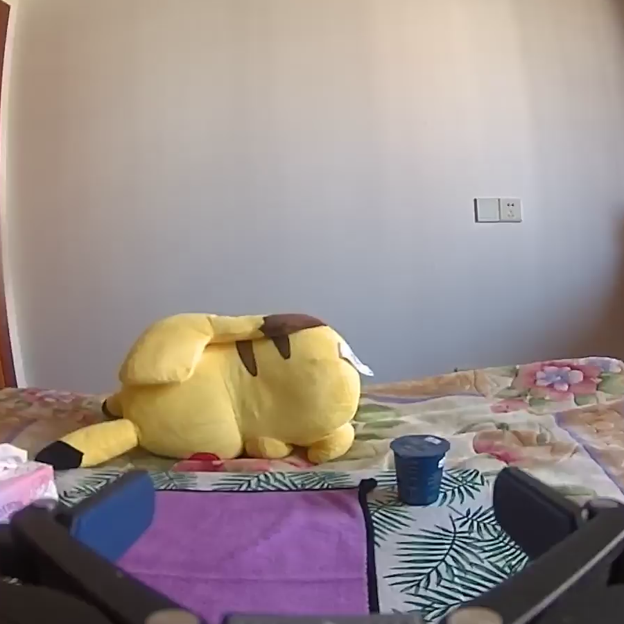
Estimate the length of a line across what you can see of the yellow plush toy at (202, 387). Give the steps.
Real size ~ 21.6 cm
Edges: (201, 314), (204, 452)
Size in the image = sqrt((204 - 201)**2 + (452 - 314)**2) = 138 px
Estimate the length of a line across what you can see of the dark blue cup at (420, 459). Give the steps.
Real size ~ 8.1 cm
Edges: (420, 435), (420, 505)
Size in the image = 505 - 435 = 70 px
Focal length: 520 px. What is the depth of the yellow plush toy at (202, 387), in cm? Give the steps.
Distance from the camera = focal length * real size / size in the image = 520 * 21.6 / 138 = 81.4 cm
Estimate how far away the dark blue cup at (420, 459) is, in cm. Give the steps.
Distance from the camera = focal length * real size / size in the image = 520 * 8.1 / 70 = 60.2 cm
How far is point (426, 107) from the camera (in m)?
1.629
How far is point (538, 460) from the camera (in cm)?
69.3
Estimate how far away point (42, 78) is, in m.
1.673
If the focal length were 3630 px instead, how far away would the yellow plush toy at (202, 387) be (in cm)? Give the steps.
Distance from the camera = focal length * real size / size in the image = 3630 * 21.6 / 138 = 568.2 cm
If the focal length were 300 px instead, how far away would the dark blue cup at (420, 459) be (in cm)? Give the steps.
Distance from the camera = focal length * real size / size in the image = 300 * 8.1 / 70 = 34.7 cm
